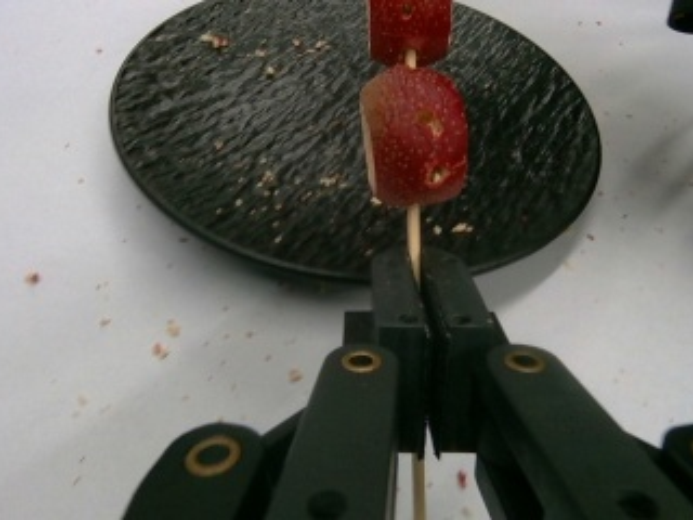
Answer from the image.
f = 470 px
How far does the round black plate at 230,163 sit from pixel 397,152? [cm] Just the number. 12.0
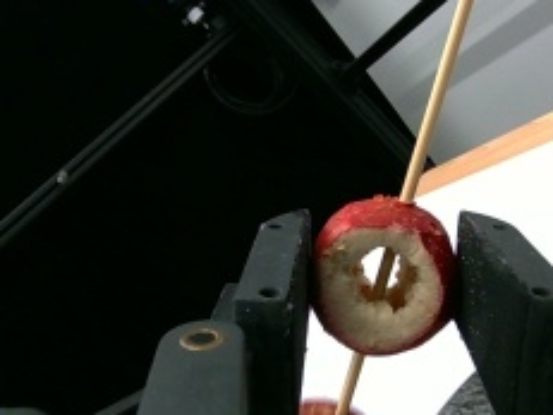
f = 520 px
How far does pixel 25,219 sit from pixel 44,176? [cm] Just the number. 11.0
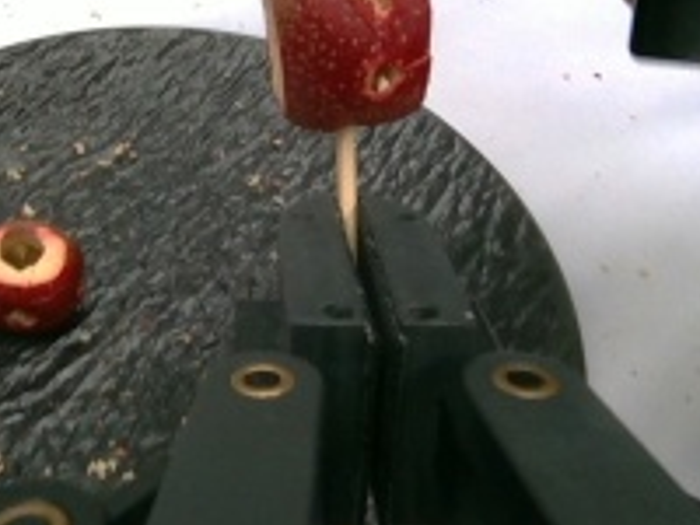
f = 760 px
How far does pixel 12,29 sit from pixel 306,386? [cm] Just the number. 25.6
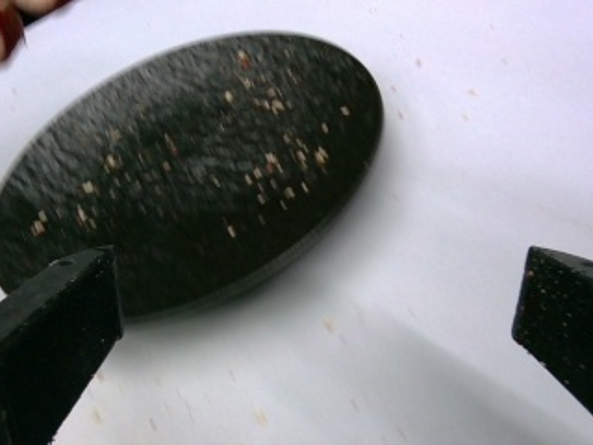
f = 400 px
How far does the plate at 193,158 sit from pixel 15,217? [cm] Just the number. 9.6
